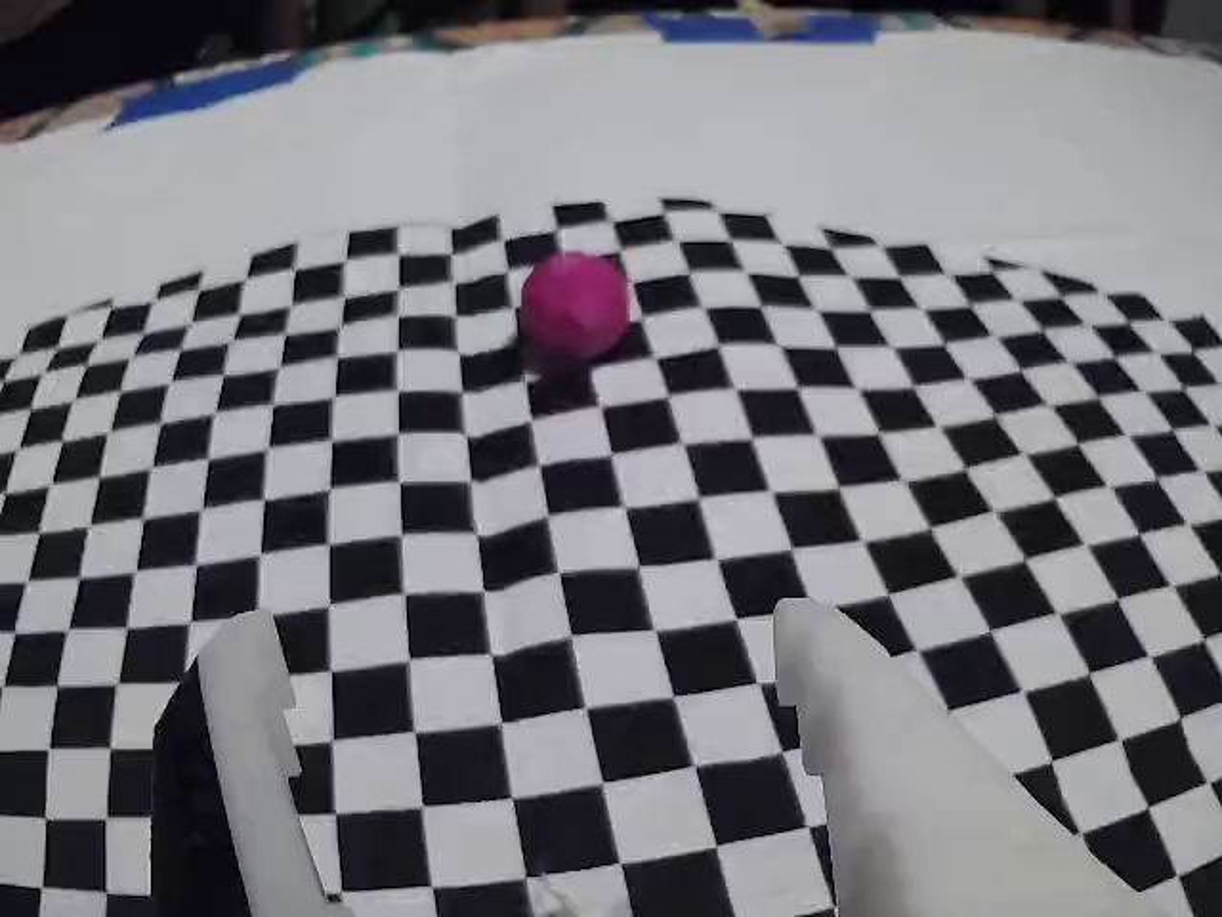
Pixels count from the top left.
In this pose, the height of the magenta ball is 34 mm.
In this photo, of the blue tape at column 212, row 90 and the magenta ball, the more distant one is the blue tape.
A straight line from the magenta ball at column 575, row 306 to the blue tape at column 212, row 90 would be 341 mm long.
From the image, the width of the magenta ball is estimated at 31 mm.
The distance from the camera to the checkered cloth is 275 mm.
